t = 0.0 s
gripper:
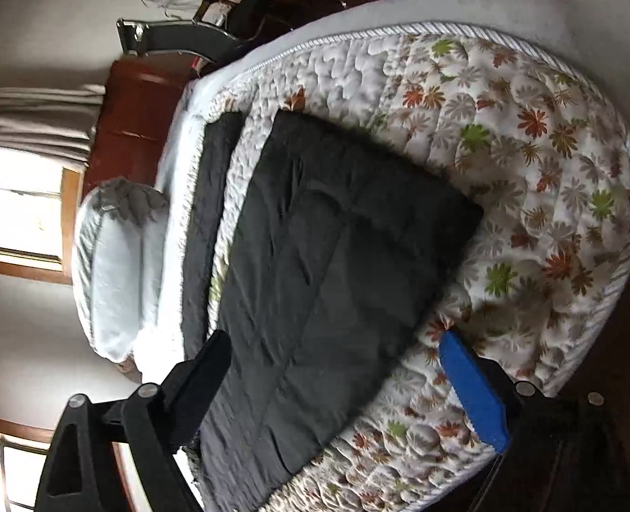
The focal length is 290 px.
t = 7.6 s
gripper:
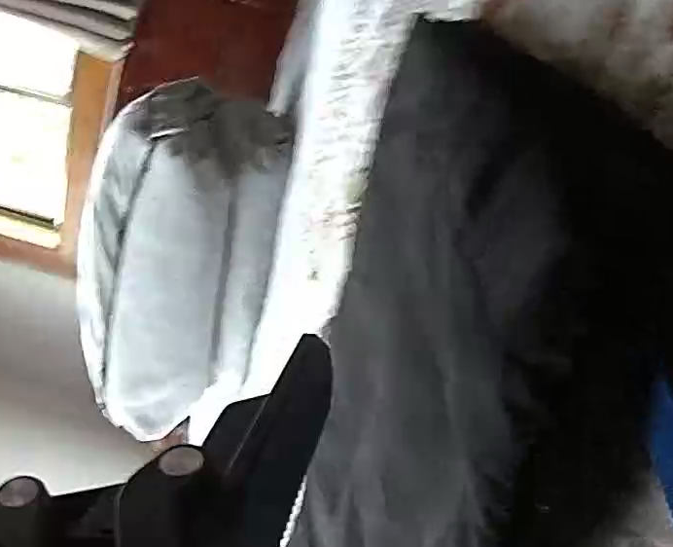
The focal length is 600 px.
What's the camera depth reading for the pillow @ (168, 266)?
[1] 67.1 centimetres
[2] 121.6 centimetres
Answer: [2]
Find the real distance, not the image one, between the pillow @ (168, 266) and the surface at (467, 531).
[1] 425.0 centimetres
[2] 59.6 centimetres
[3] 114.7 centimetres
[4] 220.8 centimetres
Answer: [3]
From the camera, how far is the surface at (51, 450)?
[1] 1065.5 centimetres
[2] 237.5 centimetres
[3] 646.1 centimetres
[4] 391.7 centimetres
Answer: [2]
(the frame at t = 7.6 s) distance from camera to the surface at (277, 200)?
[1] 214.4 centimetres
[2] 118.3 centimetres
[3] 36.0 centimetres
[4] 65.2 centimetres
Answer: [2]
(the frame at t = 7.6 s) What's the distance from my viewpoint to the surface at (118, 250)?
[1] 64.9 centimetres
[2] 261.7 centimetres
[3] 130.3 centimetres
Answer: [3]
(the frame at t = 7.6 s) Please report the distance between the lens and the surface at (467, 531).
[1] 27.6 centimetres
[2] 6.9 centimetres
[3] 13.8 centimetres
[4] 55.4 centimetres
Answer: [3]
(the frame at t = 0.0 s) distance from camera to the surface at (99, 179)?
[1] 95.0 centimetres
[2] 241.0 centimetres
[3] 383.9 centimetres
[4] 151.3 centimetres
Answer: [4]
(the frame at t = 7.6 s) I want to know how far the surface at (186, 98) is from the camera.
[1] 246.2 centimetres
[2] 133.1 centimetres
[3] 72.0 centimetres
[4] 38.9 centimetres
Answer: [2]
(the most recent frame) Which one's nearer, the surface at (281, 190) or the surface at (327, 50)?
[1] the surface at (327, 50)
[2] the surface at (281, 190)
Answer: [1]
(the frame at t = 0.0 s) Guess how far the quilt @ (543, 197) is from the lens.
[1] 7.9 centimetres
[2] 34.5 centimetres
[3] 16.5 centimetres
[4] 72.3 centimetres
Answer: [1]
